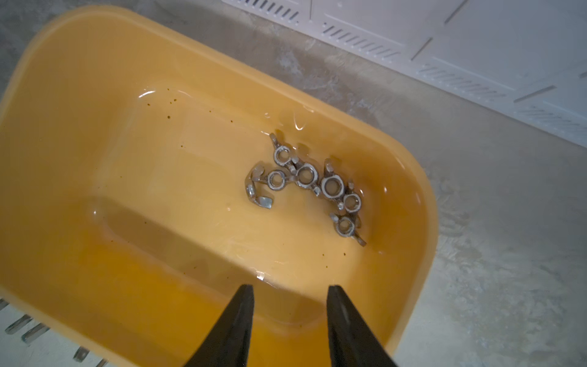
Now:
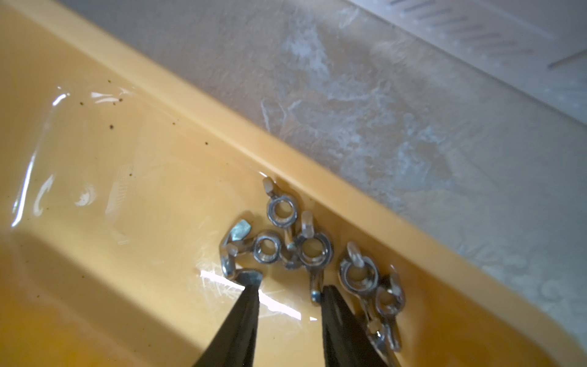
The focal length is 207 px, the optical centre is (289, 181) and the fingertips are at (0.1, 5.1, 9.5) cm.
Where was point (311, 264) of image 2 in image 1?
[303, 185]
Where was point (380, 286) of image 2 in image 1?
[345, 194]
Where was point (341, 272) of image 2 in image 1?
[323, 187]
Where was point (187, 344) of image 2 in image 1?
[224, 261]
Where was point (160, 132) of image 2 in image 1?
[200, 117]
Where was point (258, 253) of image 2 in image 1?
[271, 183]
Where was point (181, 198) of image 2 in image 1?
[216, 158]
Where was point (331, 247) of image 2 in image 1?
[316, 173]
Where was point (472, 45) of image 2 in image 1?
[375, 53]
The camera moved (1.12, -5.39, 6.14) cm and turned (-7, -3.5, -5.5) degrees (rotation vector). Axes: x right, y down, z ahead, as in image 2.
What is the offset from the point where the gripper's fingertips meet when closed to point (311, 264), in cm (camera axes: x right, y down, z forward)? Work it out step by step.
Match in image 1: (303, 185)
Lens distortion: small
Corrected for the turn = (303, 185) rotated by (7, 3.5, 5.5) degrees = (317, 162)
Disparity in y = 162 - 264 = -102 px
Pixels from centre = 162 - 181 = -19 px
Depth = (focal length · move down - pixels from centre · move ahead) / disparity = (207 · (-5.39) - (-19) · 6.14) / (-102) = (-1115.73 - (-116.66)) / (-102) = -999.07 / (-102) = 9.8 cm
Right of the camera ≈ 1.0 cm
Down from the camera ≈ 3.7 cm
Offset = (right, down, depth) - fingertips = (1.0, 3.7, 9.8) - (0.1, 5.1, 9.5) = (0.9, -1.4, 0.3) cm
Between the fingers? maybe
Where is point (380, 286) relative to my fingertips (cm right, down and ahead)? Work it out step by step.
Match in image 1: (345, 194)
Lens distortion: small
Corrected for the turn = (345, 194) rotated by (7, 3.5, 5.5) degrees = (358, 175)
Disparity in y = 175 - 286 = -111 px
Pixels from centre = 175 - 181 = -6 px
Depth = (focal length · move down - pixels from centre · move ahead) / disparity = (207 · (-5.39) - (-6) · 6.14) / (-111) = (-1115.73 - (-36.84)) / (-111) = -1078.89 / (-111) = 9.7 cm
Right of the camera ≈ 4.3 cm
Down from the camera ≈ 4.6 cm
Offset = (right, down, depth) - fingertips = (4.3, 4.6, 9.7) - (0.1, 5.1, 9.5) = (4.2, -0.5, 0.2) cm
Between the fingers? maybe
